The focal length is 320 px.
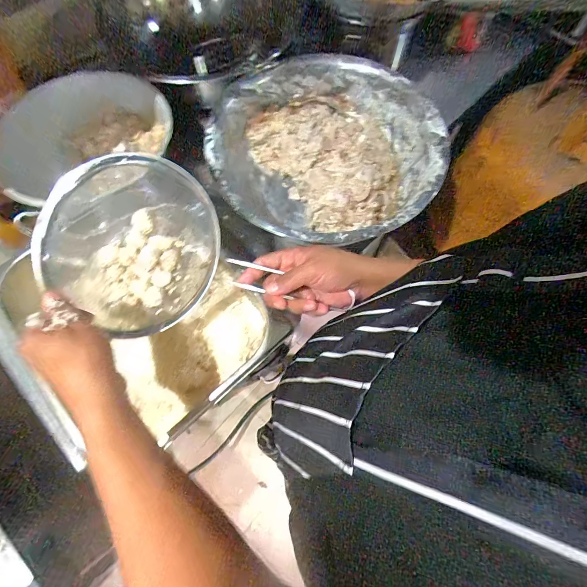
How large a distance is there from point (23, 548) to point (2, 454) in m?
0.138

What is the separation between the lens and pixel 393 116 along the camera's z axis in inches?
21.17

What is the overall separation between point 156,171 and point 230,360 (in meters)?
0.246

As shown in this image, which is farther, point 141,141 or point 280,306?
point 141,141

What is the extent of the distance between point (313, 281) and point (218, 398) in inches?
6.56

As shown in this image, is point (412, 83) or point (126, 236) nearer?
point (126, 236)

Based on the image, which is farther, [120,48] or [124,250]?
[120,48]

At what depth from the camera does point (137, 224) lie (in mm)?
405

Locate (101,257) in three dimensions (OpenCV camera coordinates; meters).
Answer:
(-0.241, -0.045, 0.402)

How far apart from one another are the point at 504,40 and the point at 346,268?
491 mm

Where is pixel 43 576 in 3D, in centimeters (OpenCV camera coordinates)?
(-32.5, 36.8, 41.5)

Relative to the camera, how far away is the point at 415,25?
0.514 metres

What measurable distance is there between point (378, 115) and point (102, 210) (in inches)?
18.16

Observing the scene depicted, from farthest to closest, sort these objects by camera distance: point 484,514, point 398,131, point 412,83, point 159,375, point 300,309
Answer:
point 398,131, point 412,83, point 159,375, point 300,309, point 484,514

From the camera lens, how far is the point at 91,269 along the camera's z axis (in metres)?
0.399

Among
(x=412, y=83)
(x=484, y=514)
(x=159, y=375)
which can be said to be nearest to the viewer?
(x=484, y=514)

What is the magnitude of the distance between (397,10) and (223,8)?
343mm

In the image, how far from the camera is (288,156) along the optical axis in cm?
55.2

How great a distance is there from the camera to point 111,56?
20.88 inches

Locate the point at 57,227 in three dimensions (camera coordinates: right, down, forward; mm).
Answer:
(-283, -79, 383)

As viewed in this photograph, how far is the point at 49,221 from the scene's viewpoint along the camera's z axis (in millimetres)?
380

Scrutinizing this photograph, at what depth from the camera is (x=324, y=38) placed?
605mm

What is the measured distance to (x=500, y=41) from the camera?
1.661 ft
